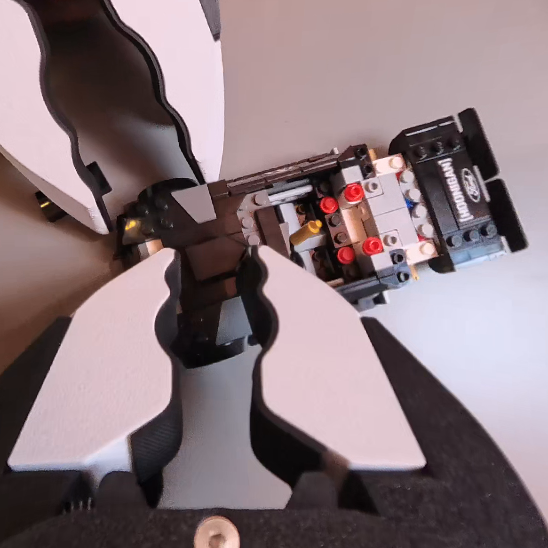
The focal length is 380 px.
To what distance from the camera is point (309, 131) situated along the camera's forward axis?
196 millimetres

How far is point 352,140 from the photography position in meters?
0.200

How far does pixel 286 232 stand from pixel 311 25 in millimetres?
120

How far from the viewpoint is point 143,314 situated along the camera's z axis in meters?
0.091

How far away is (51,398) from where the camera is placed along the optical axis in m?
0.068

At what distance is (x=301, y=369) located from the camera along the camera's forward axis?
8.2 cm

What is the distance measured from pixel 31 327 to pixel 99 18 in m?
0.157

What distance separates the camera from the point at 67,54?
175 mm

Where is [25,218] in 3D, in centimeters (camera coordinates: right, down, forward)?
(-11.7, -2.6, 16.2)

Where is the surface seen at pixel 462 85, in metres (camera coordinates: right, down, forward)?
(0.095, -0.098, 0.215)

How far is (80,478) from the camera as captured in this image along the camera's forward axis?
57 mm

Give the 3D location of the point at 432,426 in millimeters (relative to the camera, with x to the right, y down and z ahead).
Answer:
(28, 28, 73)

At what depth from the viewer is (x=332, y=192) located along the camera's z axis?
177 mm

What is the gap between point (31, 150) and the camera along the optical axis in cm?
12.0
